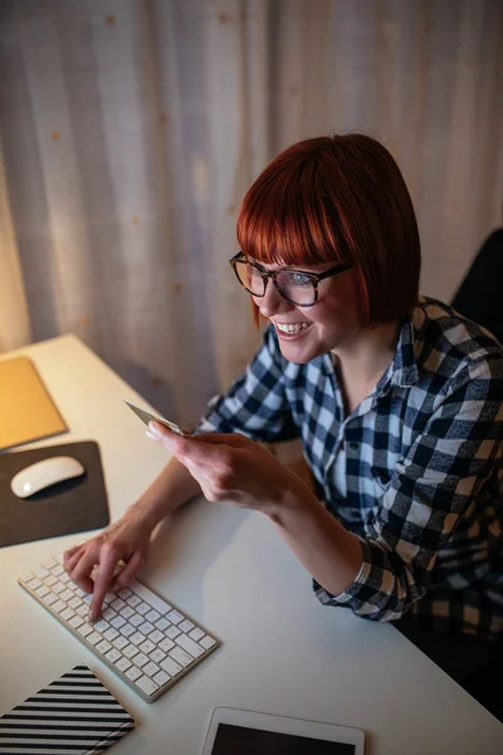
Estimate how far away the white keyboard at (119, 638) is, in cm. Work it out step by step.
Opposite edges: (52, 558), (184, 675)
Actual size ≈ 20.6 cm
Apparent size = √((184 − 52)² + (675 − 558)²) = 176 px
Focal length ≈ 660 px
Distance = focal length × actual size ÷ apparent size = 660 × 20.6 ÷ 176 = 77.3 cm
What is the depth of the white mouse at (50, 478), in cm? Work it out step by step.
Opposite edges: (11, 490), (79, 462)
Actual size ≈ 11.5 cm
Apparent size = √((79 − 11)² + (490 − 462)²) = 74 px
Distance = focal length × actual size ÷ apparent size = 660 × 11.5 ÷ 74 = 102.6 cm
